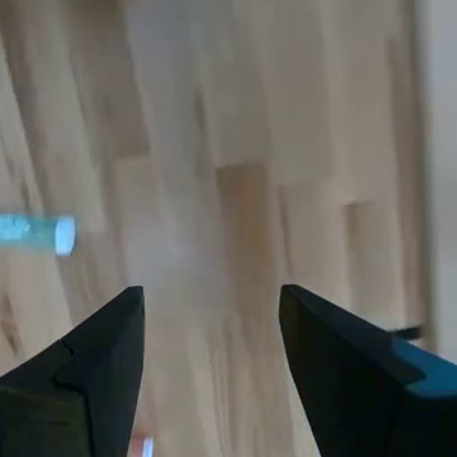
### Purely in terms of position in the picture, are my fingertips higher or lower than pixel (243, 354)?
Higher

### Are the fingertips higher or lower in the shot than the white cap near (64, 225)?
Lower

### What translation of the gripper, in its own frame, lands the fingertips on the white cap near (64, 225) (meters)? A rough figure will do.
0.10 meters left, 0.05 meters down and 0.20 meters forward

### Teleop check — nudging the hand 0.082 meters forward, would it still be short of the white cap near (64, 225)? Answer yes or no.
Yes

